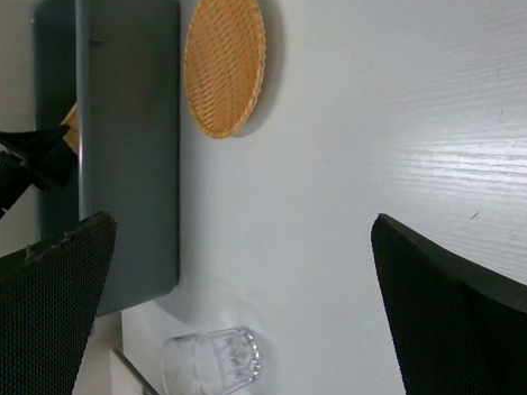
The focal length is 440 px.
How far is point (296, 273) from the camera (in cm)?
44.0
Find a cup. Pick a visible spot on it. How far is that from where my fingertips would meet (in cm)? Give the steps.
Where the fingertips would meet: at (241, 221), depth ≈ 14.9 cm
Cup: at (210, 365), depth ≈ 48.1 cm
Ahead = object depth - fingertip depth = 48.1 - 14.9 = 33.2 cm
Right of the fingertips ≈ -4.8 cm
Down from the fingertips ≈ 20.1 cm
Distance = sqrt(ahead^2 + right^2 + down^2) = sqrt(33.2^2 + (-4.8)^2 + 20.1^2) = 39.1 cm
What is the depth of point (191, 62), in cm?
56.3
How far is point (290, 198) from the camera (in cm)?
44.2
